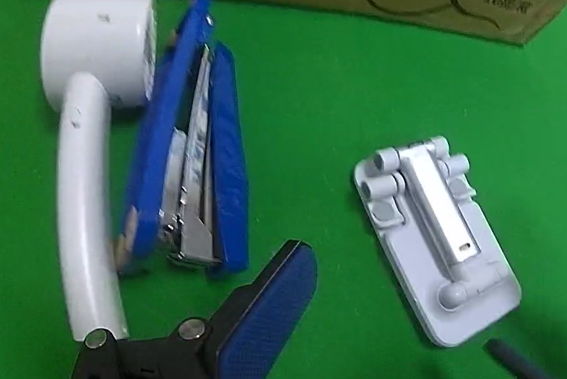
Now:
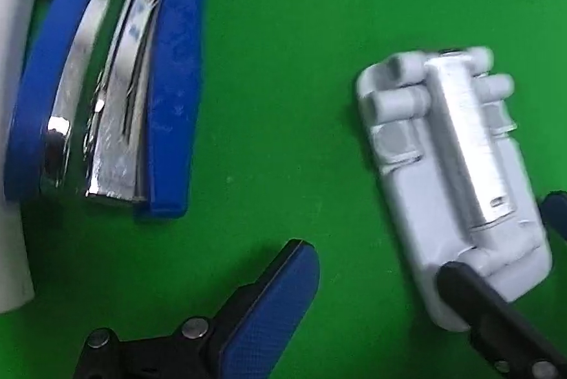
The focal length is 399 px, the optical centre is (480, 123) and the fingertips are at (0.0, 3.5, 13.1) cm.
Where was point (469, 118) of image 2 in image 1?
[437, 191]
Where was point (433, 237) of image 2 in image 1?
[421, 277]
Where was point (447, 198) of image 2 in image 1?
[428, 248]
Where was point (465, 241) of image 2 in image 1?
[445, 278]
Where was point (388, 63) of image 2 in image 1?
[373, 158]
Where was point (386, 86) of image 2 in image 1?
[374, 174]
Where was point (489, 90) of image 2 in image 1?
[450, 168]
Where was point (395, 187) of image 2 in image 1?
[390, 244]
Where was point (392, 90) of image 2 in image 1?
[379, 177]
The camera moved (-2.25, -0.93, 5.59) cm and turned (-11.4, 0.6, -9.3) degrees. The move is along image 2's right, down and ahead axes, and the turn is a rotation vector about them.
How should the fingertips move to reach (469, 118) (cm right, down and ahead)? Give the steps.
Match in image 1: (437, 191)
Lens distortion: small
With the camera's turn undone = (437, 191) rotated by (11.4, -0.6, 9.3) degrees = (429, 103)
Disparity in x = 429 - 469 = -40 px
Pixels from centre = 429 - 480 = -51 px
Depth = (focal length * move right - pixels from centre * move ahead) / disparity = (399 * (-2.25) - (-51) * 5.59) / (-40) = (-897.75 - (-285.09)) / (-40) = -612.66 / (-40) = 15.3 cm
Right of the camera = (x - centre x) * depth / focal length = (469 - 480) * 15.3 / 399 = -0.4 cm
Down from the camera = (y - centre y) * depth / focal length = (118 - 123) * 15.3 / 399 = -0.2 cm
Offset = (right, down, depth) - fingertips = (-0.4, -0.2, 15.3) - (0.0, 3.5, 13.1) = (-0.4, -3.7, 2.2) cm
Would the fingertips close on that exact spot? no
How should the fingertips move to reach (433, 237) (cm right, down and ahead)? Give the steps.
Match in image 1: (421, 277)
Lens distortion: too large to triangulate
Estimated depth: about 14.0 cm
Right of the camera = (x - centre x) * depth / focal length = (433 - 480) * 14.0 / 399 = -1.6 cm
Down from the camera = (y - centre y) * depth / focal length = (237 - 123) * 14.0 / 399 = 4.0 cm
Offset = (right, down, depth) - fingertips = (-1.6, 4.0, 14.0) - (0.0, 3.5, 13.1) = (-1.6, 0.5, 0.9) cm
Would the fingertips close on that exact spot? maybe
